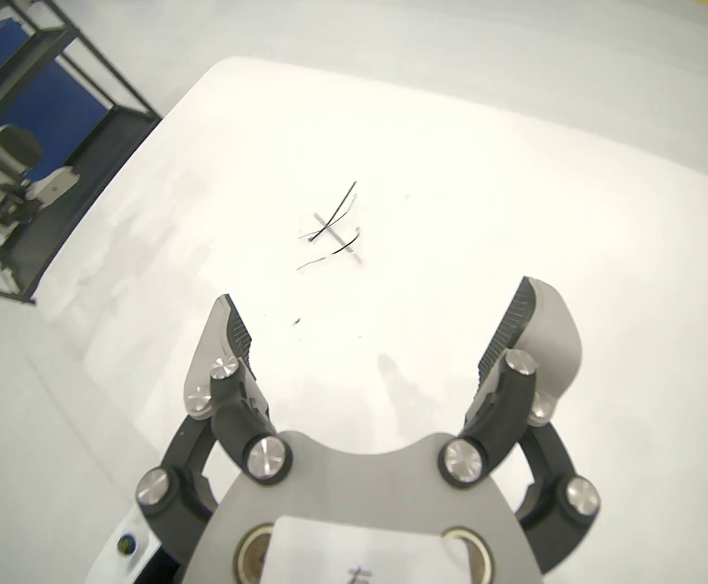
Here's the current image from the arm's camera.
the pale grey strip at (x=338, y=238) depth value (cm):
34.6
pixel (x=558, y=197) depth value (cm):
31.4
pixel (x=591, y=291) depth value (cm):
27.4
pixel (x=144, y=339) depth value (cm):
34.0
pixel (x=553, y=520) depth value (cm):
5.9
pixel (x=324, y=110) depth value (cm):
43.3
